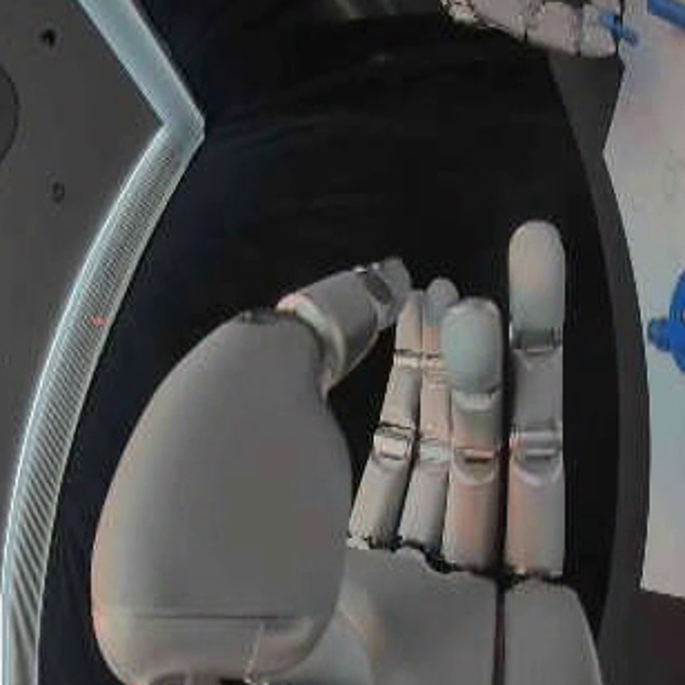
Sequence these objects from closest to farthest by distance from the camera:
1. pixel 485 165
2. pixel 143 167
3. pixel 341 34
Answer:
pixel 485 165, pixel 341 34, pixel 143 167

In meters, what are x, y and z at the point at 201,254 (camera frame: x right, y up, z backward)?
(-0.587, 0.302, -1.157)

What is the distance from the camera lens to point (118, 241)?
52.76 inches

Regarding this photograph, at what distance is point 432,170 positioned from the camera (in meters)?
0.792

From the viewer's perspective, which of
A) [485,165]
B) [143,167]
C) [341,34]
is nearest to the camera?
[485,165]

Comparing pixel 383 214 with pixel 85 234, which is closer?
pixel 383 214

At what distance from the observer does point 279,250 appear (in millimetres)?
965

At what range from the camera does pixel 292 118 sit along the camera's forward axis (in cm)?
118.3

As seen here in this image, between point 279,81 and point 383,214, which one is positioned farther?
point 279,81

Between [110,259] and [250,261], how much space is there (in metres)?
0.985

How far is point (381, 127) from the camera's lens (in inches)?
36.89

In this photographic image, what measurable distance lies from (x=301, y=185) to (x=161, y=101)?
1.288 metres

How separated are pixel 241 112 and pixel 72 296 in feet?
3.968

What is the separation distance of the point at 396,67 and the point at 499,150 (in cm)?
53.8

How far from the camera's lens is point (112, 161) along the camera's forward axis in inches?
50.83

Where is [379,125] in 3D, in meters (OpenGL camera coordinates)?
(0.128, 0.604, -0.945)

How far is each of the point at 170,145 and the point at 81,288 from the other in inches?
33.15

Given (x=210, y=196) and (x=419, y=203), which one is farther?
(x=210, y=196)

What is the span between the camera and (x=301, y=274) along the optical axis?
2.919 ft

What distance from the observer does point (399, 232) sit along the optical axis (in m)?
0.786

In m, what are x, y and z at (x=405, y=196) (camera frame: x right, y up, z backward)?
(0.179, 0.333, -0.810)

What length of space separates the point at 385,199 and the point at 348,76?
0.618 meters

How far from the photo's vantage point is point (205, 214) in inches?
48.92
